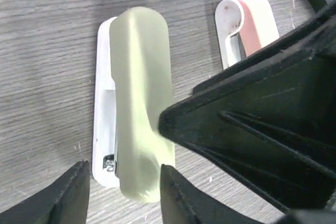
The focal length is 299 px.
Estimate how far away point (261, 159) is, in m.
0.123
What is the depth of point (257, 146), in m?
0.121
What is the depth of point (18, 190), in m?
0.172
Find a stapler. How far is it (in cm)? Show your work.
Location: (136, 99)
Edges: (132, 199), (138, 6)
Apparent size = √((138 - 132)² + (199 - 6)²) = 193 px
True size ≈ 10.0 cm
Depth = focal length × true size / apparent size = 299 × 10.0 / 193 = 15.5 cm
